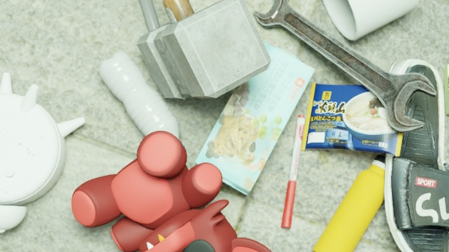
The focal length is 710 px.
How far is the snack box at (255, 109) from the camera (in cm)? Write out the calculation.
Edges: (290, 53), (222, 181)
True size: about 17.5 cm
Size in the image = sqrt((290 - 222)^2 + (181 - 53)^2) = 145 px
Distance = focal length * true size / size in the image = 710 * 17.5 / 145 = 85.7 cm
